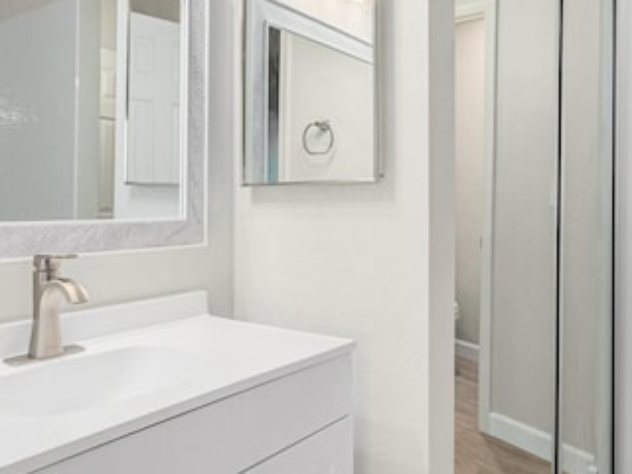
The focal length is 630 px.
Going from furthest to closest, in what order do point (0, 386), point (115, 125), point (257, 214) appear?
point (257, 214), point (115, 125), point (0, 386)

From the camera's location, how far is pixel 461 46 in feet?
5.24

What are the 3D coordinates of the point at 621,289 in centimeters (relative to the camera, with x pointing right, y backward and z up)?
(111, -235, -19)

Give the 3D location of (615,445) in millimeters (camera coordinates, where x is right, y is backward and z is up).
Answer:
(1112, -2431, -772)

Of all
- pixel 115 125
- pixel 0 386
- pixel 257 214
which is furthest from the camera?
pixel 257 214

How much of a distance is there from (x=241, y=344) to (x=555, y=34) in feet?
4.47

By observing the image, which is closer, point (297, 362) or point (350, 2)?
point (297, 362)

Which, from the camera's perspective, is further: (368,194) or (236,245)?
(236,245)

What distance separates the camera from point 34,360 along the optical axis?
1.17 meters

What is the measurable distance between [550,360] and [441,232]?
0.80 m

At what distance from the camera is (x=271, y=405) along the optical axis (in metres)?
1.12

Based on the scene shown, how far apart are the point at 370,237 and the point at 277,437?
0.51 m

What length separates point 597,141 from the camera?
227 centimetres

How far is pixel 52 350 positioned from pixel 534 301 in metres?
1.33

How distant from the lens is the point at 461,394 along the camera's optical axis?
61.0 inches

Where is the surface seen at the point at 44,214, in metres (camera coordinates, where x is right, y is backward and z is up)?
(-0.56, -1.28, 0.05)

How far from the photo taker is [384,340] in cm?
143

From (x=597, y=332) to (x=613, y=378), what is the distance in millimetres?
223

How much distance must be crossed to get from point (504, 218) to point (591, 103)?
0.75 metres

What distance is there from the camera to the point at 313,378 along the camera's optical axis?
123 cm

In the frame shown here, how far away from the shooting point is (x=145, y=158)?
4.86ft

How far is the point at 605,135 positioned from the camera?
2.33 metres

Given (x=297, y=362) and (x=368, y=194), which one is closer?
(x=297, y=362)
